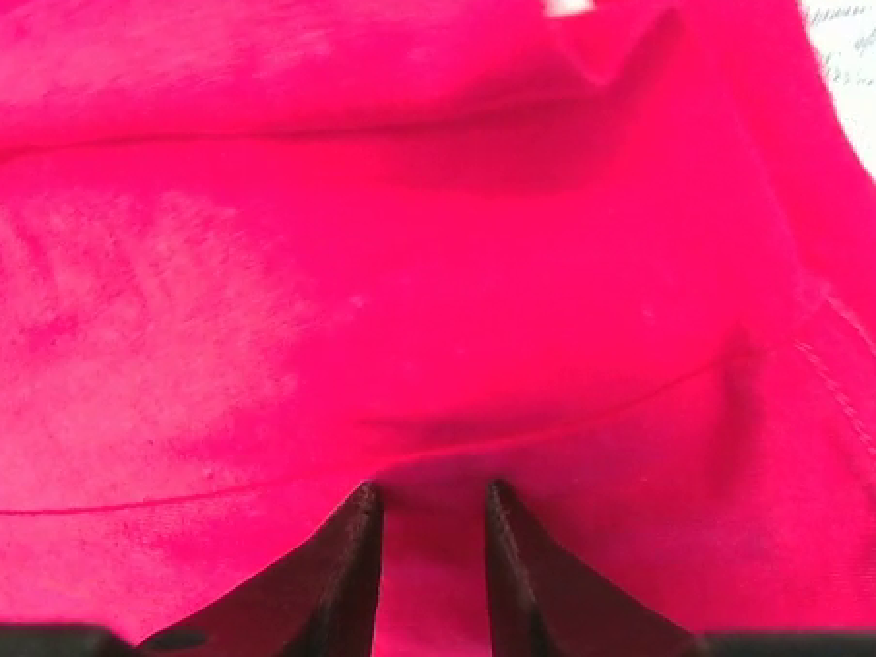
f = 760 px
1. I need the approach-axis distance from the fingertips to the cloth at x=219, y=227. Give it in inches.
1.2
2. Looking at the gripper, is the cloth at x=219, y=227 off to its left or its right?
left
